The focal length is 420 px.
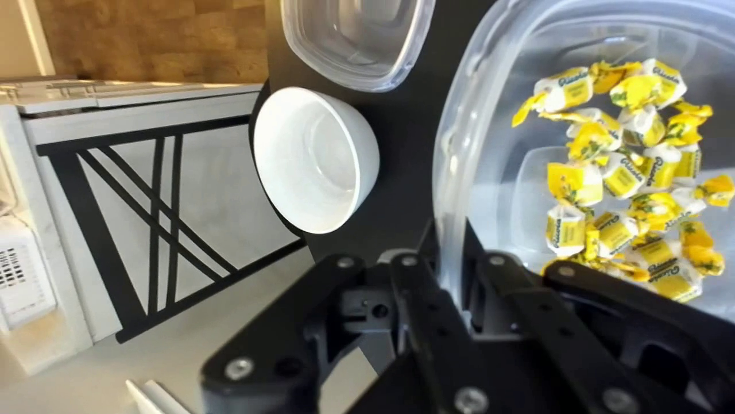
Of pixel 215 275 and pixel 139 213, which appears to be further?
pixel 215 275

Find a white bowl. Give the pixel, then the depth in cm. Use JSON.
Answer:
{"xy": [315, 161], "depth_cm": 53.0}

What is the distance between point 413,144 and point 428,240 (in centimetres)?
31.4

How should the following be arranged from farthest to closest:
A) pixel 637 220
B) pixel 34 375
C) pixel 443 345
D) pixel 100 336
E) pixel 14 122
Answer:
pixel 100 336
pixel 34 375
pixel 14 122
pixel 637 220
pixel 443 345

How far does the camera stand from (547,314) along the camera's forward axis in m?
0.095

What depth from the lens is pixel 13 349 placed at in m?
1.047

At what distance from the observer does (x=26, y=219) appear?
98.7cm

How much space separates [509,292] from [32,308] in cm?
129.4

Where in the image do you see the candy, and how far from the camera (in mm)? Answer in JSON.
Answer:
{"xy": [623, 175], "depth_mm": 194}

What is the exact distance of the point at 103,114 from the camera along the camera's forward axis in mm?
1011

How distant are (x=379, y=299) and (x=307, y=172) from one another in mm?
422

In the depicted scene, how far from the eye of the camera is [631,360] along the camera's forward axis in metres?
0.105

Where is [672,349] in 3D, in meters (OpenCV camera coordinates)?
(0.070, 0.033, 0.098)

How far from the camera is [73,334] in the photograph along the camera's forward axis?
42.58 inches

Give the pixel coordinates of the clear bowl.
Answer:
(494, 172)

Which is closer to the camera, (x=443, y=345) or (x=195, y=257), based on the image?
(x=443, y=345)

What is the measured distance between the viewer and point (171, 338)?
45.96 inches

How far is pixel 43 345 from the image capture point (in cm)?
106.3

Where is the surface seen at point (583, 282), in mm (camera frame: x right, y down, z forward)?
(59, 20, 115)

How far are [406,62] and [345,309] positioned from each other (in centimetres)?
30.6
